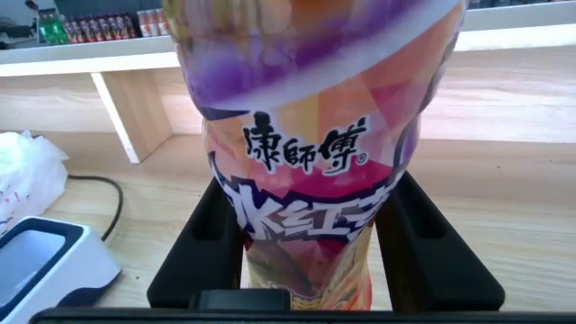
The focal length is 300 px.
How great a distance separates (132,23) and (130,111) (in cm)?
190.4

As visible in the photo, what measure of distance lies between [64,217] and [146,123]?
185 millimetres

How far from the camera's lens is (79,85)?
517mm

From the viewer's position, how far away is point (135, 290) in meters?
0.281

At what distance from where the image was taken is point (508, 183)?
33.7cm

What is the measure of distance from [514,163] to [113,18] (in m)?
2.272

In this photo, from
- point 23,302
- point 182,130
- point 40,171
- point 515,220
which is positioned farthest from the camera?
point 182,130

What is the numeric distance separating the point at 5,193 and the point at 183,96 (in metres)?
0.270

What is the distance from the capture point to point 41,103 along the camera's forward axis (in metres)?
0.568

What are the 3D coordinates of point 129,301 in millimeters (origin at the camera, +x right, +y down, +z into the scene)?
(-147, 128, 270)

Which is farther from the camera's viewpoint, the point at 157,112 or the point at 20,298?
the point at 157,112

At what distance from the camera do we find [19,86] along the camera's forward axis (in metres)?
0.557

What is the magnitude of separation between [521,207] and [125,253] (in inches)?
17.14

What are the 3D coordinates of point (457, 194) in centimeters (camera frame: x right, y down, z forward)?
(19.8, 3.5, 33.4)

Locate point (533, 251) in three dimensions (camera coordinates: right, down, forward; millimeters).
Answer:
(229, 80, 266)

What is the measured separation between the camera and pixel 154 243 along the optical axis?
0.328 m

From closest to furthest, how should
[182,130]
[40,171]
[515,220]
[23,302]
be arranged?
[23,302] < [515,220] < [40,171] < [182,130]

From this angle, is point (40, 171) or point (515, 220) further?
point (40, 171)

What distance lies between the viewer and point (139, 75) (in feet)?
1.527

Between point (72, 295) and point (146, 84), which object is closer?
point (72, 295)

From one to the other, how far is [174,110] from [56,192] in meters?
0.219

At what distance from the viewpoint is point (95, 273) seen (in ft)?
0.880

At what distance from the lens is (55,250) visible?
251 mm
